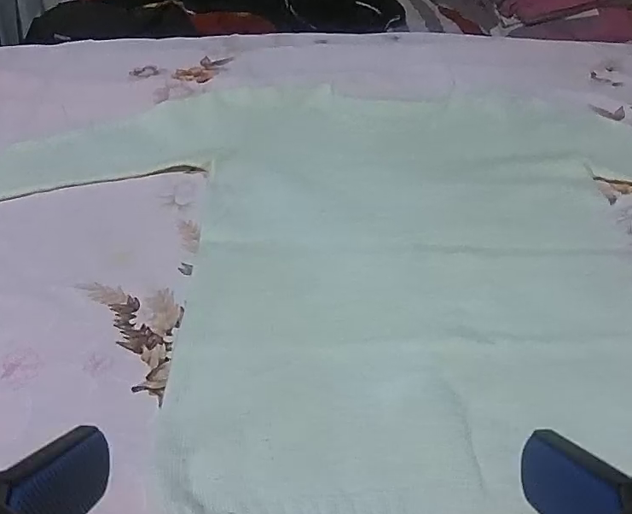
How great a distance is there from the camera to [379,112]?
673 mm

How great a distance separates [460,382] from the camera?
1.263ft

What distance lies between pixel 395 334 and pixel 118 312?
0.638 feet

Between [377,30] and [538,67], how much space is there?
2.830ft

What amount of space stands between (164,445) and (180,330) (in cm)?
9.3

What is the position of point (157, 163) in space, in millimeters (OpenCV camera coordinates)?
(-152, -90, 592)

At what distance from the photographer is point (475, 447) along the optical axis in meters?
0.346

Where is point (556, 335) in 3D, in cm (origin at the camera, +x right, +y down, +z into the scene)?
(16.7, 5.4, 41.6)

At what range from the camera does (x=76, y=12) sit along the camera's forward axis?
1.352 meters

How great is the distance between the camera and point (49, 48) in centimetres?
84.5

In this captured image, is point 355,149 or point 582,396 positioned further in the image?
point 355,149

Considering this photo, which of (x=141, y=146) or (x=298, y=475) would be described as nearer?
(x=298, y=475)

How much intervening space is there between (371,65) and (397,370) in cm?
49.9

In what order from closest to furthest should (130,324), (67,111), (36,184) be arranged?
1. (130,324)
2. (36,184)
3. (67,111)

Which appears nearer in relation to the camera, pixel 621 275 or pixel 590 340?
pixel 590 340

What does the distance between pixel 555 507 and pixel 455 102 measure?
62.8 centimetres

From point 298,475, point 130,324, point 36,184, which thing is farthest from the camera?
point 36,184

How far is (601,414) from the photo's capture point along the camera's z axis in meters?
0.361

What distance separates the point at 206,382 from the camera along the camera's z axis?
1.260ft

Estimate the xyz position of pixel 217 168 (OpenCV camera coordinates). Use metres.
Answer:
(-0.092, -0.082, 0.582)

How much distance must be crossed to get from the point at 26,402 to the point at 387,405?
229mm

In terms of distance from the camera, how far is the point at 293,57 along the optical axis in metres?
0.793

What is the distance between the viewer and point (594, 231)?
51.2 cm
